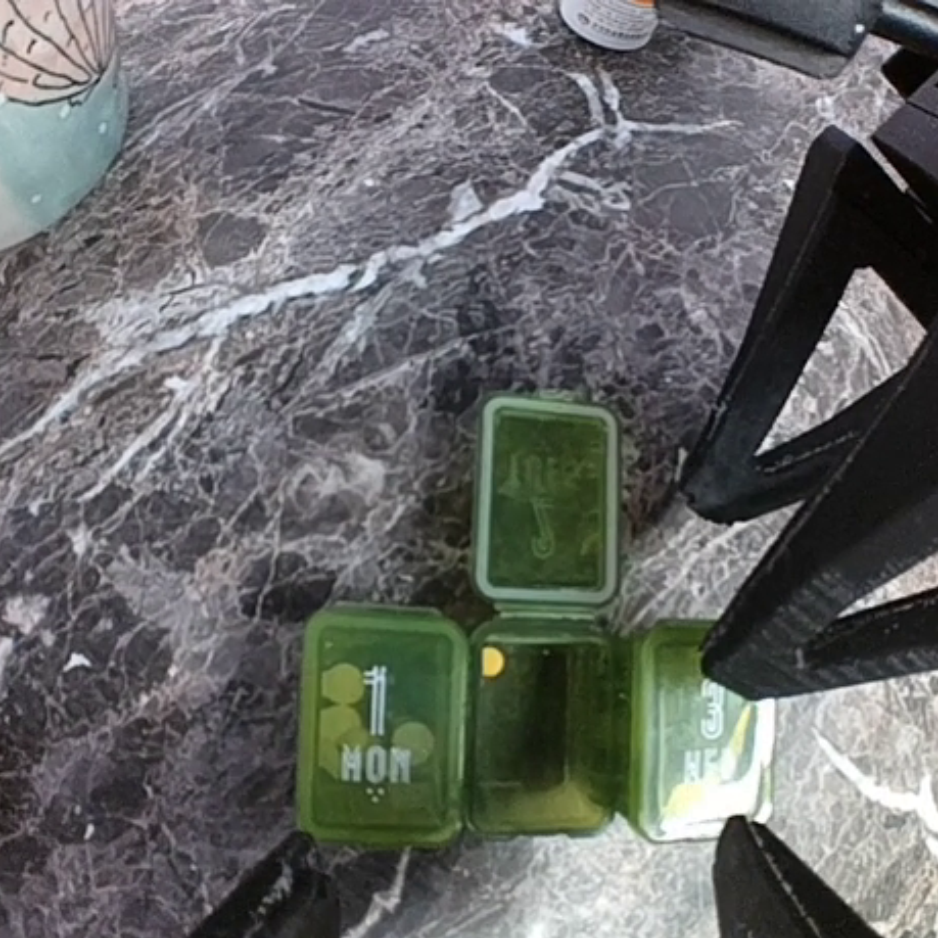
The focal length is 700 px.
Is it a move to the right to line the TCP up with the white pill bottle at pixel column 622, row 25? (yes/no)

yes

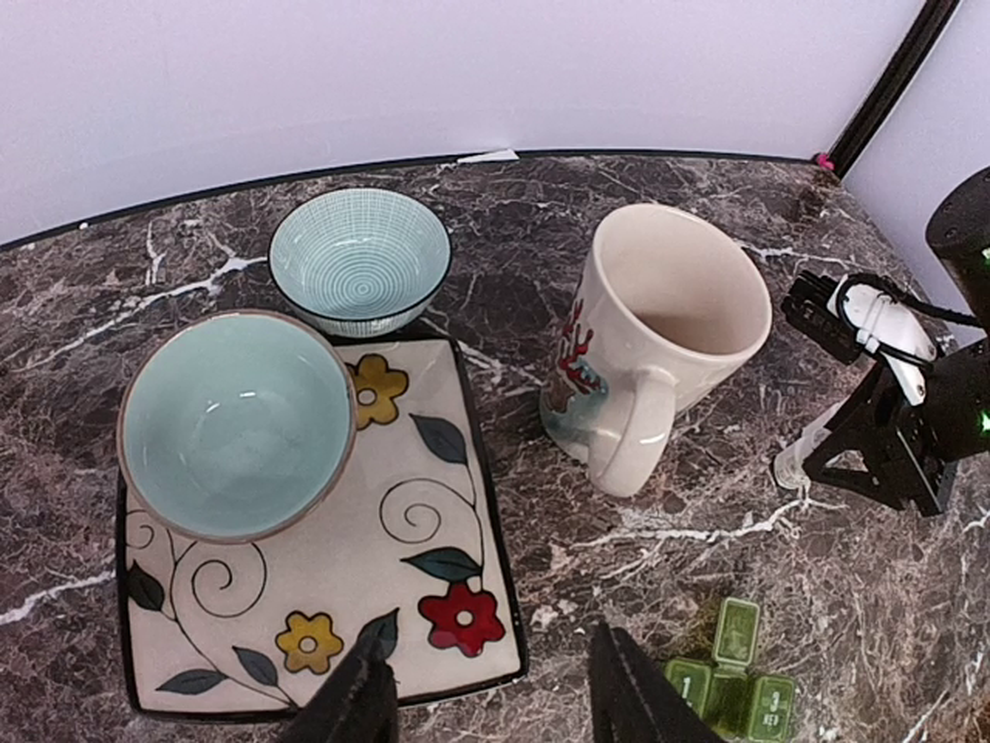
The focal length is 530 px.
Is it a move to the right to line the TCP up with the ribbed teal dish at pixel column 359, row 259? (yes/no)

no

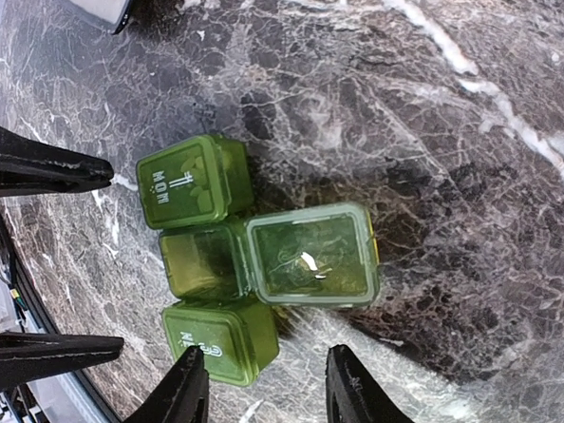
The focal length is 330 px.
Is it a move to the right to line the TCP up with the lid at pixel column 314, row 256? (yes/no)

yes

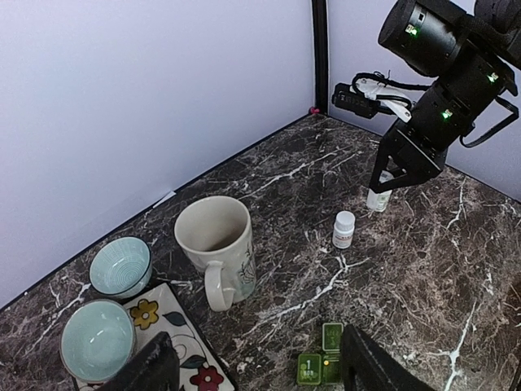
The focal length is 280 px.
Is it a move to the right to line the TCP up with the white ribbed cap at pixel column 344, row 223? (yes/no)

yes

